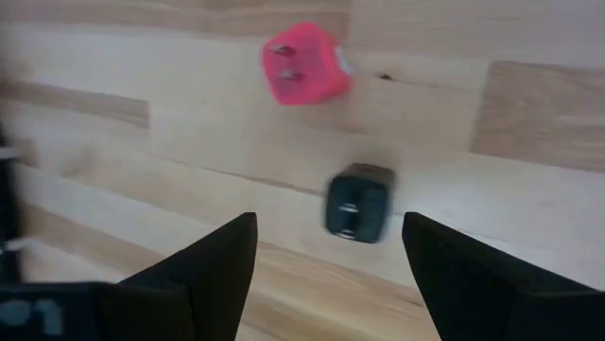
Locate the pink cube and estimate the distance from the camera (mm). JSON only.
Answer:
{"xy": [302, 63], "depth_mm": 145}

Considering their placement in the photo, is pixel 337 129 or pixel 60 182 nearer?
pixel 337 129

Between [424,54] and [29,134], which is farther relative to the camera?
[29,134]

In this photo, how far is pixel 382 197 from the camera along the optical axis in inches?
5.78

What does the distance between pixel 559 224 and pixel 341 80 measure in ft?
0.432

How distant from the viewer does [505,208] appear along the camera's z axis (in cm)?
16.0

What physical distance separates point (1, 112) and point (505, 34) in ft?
1.507

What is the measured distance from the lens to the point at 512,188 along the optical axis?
157 mm

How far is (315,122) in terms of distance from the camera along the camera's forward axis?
191 millimetres

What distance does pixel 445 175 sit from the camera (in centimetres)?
16.8

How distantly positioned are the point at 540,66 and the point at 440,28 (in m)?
0.049

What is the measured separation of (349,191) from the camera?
14.8 centimetres

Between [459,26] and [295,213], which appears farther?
[295,213]

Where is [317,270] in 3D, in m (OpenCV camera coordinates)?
(0.008, 0.067, 0.213)

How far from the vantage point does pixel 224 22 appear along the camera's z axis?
0.666 ft

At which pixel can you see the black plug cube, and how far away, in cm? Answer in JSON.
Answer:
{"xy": [357, 203], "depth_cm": 14.8}

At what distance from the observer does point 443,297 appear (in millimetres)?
81

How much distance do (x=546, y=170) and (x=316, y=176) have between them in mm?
123

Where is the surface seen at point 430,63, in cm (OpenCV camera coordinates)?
(6.6, -5.8, 16.0)
